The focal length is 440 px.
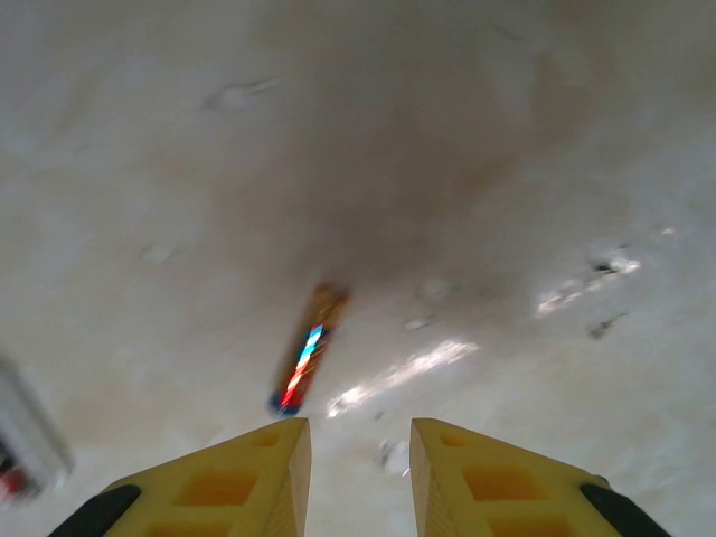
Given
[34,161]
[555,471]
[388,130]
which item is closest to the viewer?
[555,471]

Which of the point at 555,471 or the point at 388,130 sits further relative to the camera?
the point at 388,130

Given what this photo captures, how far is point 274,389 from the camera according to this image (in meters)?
0.138

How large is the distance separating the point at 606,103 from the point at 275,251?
89 millimetres

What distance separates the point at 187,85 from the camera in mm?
115

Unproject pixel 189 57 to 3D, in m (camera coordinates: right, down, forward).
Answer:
(-0.043, -0.055, 0.112)

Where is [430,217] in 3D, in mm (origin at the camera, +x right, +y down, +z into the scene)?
(18, -14, 113)

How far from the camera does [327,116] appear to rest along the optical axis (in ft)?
0.362

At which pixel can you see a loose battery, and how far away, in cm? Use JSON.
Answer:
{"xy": [304, 360], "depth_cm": 13.3}

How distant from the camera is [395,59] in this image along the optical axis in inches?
4.07

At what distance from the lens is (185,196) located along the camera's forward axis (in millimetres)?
124

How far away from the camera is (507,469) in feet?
0.232

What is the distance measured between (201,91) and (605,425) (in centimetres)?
14.2

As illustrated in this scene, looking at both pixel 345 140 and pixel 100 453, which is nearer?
pixel 345 140

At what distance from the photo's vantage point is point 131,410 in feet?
0.502

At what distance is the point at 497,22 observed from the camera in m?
0.097

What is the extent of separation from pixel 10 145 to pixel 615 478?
20.3 cm

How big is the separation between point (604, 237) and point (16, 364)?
195 millimetres
